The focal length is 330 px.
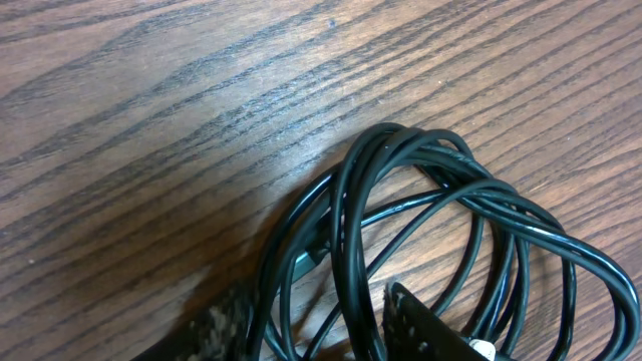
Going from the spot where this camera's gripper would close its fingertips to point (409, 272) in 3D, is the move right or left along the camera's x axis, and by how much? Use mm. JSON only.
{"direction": "right", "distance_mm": 39}

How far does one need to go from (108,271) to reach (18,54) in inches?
2.97

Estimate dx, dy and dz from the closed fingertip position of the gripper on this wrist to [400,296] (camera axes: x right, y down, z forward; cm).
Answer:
(2.1, -0.5, -1.4)

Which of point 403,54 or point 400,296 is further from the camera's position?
point 403,54

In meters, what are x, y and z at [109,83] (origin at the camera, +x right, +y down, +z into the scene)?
(-0.072, -0.033, 0.110)

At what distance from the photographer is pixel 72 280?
10.8cm

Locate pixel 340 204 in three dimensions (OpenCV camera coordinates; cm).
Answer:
(0.6, 0.8, 11.0)

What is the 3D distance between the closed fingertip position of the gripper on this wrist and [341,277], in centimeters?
0.9

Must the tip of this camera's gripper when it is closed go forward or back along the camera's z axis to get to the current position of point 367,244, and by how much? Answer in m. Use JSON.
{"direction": "forward", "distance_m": 0.040}

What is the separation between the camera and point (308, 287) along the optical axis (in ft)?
0.424

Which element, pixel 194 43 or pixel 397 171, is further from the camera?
pixel 397 171

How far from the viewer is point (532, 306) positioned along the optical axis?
159 mm

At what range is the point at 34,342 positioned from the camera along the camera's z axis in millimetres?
106

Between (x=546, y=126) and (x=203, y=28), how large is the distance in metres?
0.162

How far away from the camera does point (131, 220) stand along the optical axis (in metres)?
0.112

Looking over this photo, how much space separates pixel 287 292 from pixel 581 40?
18.8 cm

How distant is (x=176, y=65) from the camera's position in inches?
4.53

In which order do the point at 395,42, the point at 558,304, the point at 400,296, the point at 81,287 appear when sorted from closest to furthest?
1. the point at 400,296
2. the point at 81,287
3. the point at 395,42
4. the point at 558,304

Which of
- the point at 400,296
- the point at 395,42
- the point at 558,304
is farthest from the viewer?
the point at 558,304

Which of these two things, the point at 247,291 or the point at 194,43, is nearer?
the point at 247,291

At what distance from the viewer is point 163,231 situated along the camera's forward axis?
0.115 meters

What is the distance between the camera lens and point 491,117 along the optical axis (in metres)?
0.150

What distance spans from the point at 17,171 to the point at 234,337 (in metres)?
0.090

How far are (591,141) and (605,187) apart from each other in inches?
1.02

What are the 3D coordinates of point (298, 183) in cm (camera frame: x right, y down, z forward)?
(-0.9, 0.1, 12.7)

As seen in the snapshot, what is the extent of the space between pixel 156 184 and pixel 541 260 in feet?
0.582

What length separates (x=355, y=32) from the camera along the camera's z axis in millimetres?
132
